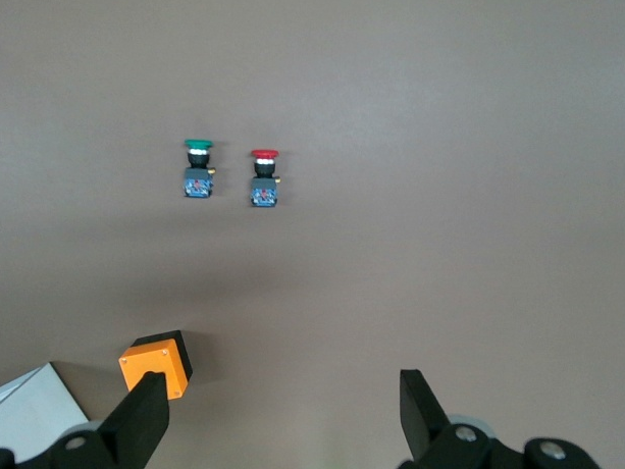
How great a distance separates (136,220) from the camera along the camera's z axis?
57.6 centimetres

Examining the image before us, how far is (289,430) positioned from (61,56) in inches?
25.85

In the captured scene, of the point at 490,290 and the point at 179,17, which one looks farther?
the point at 490,290

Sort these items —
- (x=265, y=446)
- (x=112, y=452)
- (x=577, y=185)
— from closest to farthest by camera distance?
(x=112, y=452), (x=577, y=185), (x=265, y=446)

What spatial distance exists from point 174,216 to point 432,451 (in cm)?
53.7

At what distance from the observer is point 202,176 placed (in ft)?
1.78

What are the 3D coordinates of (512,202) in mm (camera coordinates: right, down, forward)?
(302, -49, 596)

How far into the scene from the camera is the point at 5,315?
0.59m

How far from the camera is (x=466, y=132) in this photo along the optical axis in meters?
0.57

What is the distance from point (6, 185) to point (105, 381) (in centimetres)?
33.0

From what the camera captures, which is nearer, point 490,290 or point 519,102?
point 519,102

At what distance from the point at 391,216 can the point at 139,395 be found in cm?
50.2

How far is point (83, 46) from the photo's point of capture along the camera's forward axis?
1.724 ft

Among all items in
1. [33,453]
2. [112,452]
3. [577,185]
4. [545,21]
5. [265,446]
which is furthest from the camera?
[265,446]

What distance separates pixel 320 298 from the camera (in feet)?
2.01

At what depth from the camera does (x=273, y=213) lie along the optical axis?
0.58 meters

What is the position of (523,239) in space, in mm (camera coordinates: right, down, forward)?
(326, 7, 608)

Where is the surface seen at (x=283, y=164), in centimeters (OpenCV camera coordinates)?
(-4.1, -10.1, 57.0)

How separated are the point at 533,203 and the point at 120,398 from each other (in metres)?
0.72

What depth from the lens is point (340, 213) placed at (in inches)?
23.14

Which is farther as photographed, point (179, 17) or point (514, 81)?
point (514, 81)

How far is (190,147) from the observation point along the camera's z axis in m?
0.54

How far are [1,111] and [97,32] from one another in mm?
174
